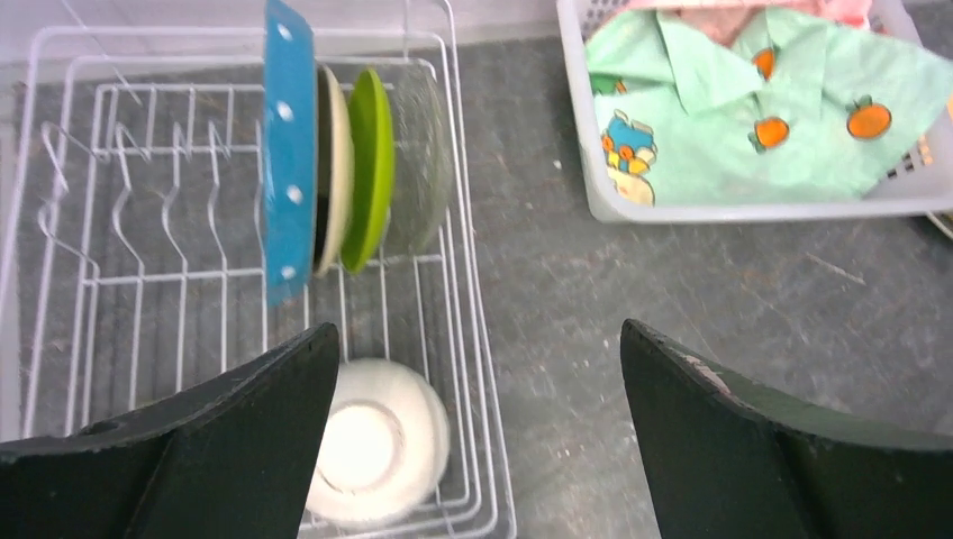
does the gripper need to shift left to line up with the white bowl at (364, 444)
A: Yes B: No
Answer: A: Yes
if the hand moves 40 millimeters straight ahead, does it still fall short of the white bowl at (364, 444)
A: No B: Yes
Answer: A: No
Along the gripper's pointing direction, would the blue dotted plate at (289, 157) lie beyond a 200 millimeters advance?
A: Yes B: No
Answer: B: No
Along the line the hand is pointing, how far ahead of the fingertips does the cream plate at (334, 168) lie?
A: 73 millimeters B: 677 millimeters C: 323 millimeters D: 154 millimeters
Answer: D: 154 millimeters
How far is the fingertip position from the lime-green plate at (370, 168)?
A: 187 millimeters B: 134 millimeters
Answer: A: 187 millimeters
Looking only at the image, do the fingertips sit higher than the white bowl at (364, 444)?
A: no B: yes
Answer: B: yes
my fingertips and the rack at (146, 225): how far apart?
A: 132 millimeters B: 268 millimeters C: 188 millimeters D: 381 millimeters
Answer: D: 381 millimeters
